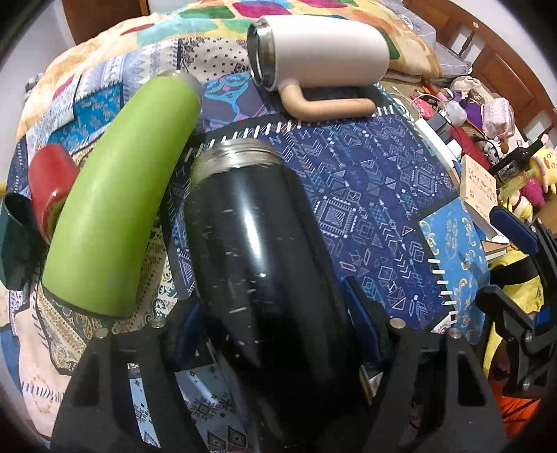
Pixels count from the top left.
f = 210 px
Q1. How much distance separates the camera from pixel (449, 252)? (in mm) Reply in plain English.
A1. Pixel (449, 252) appears at a camera distance of 142 mm.

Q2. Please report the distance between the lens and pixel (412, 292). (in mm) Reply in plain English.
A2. The photo places pixel (412, 292) at a depth of 128 mm.

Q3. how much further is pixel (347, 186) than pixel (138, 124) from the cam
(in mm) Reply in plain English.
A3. The additional distance from the camera to pixel (347, 186), beyond pixel (138, 124), is 56 mm.

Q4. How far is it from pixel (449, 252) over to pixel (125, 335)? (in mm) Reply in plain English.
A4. The actual distance between pixel (449, 252) and pixel (125, 335) is close to 228 mm.

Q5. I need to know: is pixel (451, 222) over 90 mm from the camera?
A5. Yes

